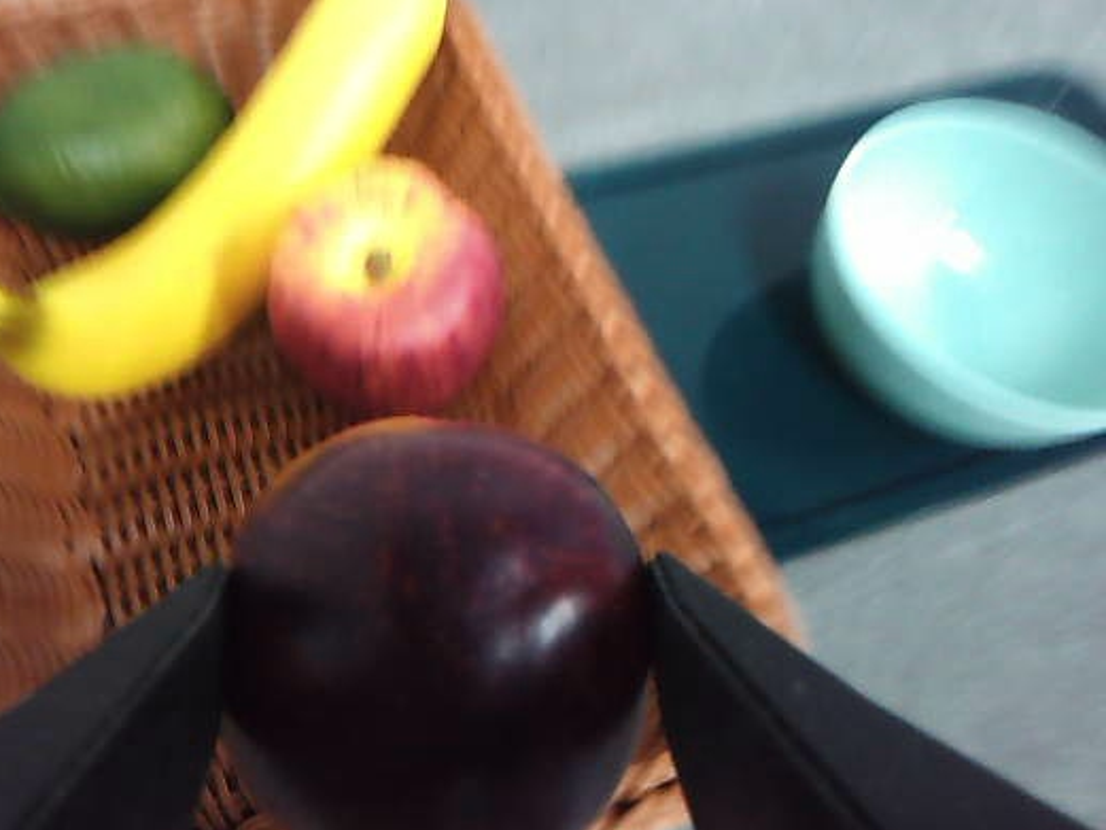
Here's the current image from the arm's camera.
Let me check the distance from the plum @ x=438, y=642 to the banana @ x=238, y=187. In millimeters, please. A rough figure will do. Around 220 millimetres.
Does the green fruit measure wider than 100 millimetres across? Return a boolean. False
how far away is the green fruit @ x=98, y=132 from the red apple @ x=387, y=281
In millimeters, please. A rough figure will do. Around 107 millimetres.
